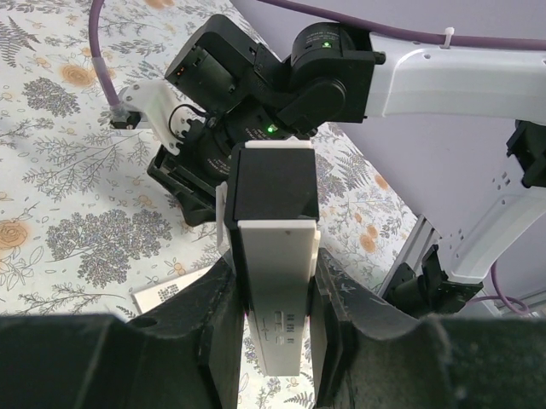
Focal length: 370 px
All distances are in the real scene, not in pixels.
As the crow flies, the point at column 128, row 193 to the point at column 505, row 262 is 785 millimeters.
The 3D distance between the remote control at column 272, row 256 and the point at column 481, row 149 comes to 789 millimeters.
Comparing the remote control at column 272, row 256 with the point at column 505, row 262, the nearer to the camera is the remote control at column 272, row 256.
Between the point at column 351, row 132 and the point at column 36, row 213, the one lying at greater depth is the point at column 351, row 132.
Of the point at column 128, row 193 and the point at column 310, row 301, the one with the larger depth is the point at column 128, row 193.
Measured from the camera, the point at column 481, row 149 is 742 millimeters away.
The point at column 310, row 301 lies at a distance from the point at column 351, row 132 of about 801 millimeters.
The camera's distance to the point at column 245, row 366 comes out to 410 millimeters.
